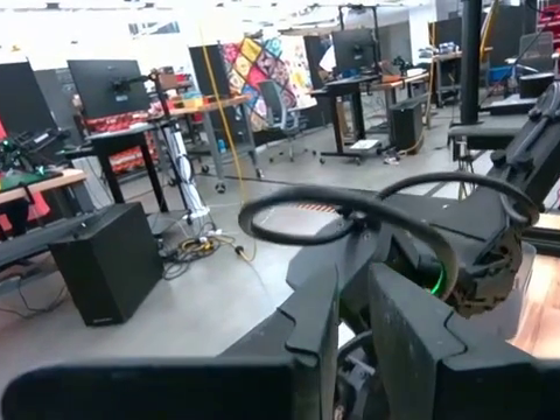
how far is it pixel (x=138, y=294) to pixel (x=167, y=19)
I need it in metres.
4.02 m.

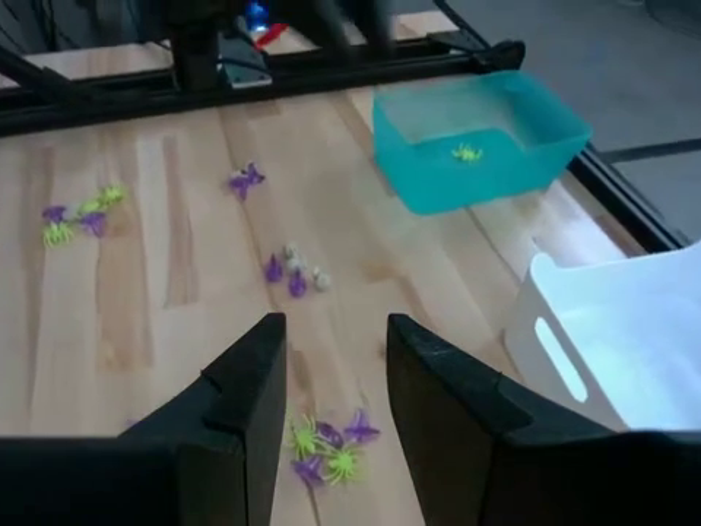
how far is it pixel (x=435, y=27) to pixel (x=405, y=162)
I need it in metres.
0.40 m.

